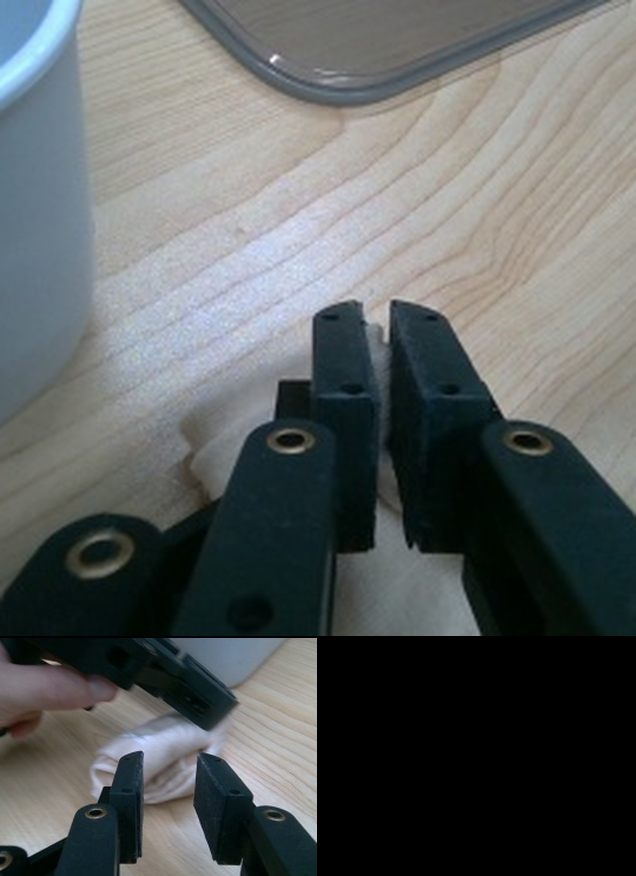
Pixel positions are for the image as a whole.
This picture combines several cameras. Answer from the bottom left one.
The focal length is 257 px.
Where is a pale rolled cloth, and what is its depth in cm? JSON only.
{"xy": [159, 762], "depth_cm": 13.1}
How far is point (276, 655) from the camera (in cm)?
23.2
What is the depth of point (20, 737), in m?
0.163
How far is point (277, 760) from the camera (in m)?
0.168
